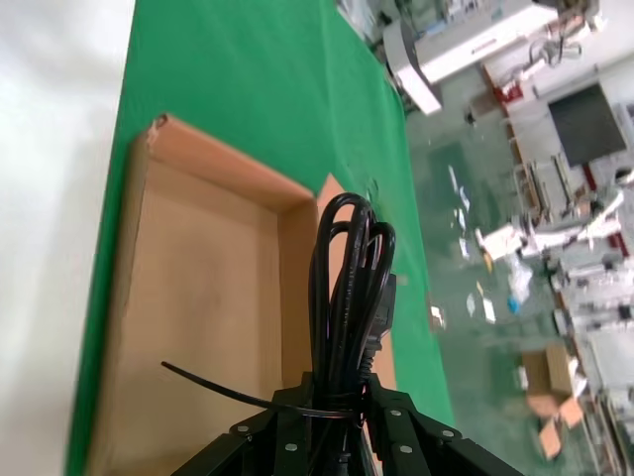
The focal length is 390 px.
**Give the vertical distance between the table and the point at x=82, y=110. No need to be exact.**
Its height is 0 cm.

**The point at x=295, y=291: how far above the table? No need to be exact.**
Its height is 2 cm.

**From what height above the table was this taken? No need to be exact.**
It's 27 cm up.

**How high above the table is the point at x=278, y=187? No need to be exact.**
Its height is 3 cm.

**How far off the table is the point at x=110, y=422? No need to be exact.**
Its height is 2 cm.

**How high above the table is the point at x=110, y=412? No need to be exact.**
It's 2 cm up.

